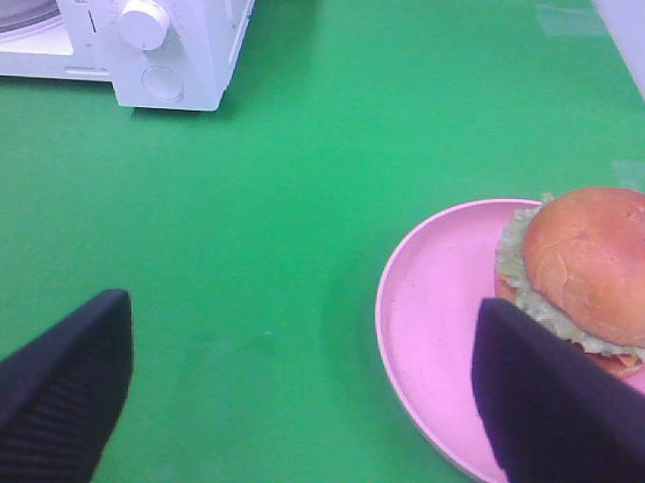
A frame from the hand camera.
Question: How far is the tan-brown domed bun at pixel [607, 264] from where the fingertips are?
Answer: Approximately 10.2in.

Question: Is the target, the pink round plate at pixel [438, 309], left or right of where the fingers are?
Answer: For the pink round plate at pixel [438, 309], it's right.

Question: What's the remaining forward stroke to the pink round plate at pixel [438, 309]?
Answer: That'd be 9.4in.

